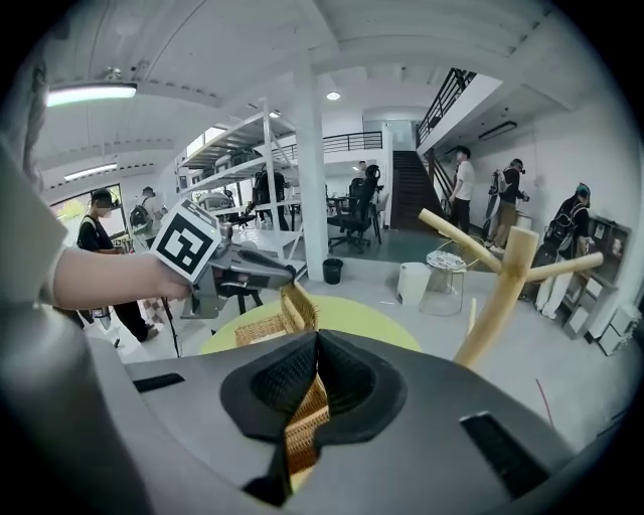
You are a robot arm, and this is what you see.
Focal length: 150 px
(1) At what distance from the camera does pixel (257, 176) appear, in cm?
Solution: 120.3 cm
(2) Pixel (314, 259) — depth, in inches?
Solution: 75.4 in
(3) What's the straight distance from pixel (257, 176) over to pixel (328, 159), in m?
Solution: 6.260 m
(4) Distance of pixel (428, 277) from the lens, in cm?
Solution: 127.2 cm
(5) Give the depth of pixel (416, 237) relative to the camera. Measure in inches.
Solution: 98.3 in
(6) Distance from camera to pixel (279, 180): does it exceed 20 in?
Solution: Yes
